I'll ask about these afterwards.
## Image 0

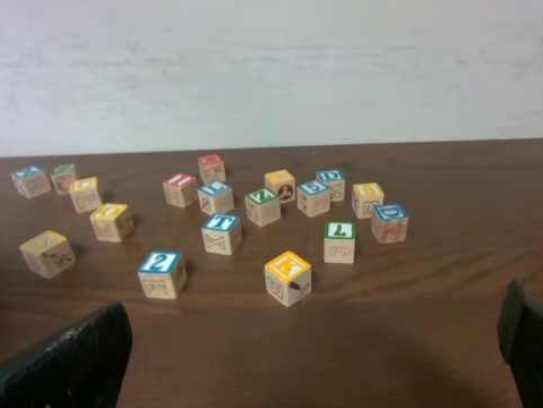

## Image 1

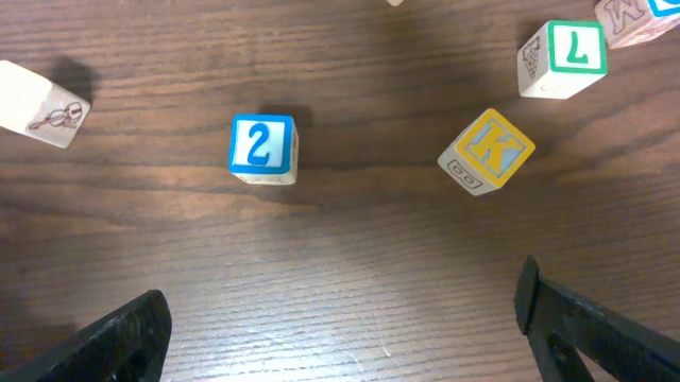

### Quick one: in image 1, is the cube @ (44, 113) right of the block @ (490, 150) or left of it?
Left

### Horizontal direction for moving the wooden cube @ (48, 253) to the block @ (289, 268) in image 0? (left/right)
Right

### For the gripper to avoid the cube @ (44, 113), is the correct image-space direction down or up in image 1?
Down

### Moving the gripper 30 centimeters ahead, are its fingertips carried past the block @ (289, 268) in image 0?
Yes

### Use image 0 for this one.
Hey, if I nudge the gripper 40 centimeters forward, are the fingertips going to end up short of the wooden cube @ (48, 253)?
No

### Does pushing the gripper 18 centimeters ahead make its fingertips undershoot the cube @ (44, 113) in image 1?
No

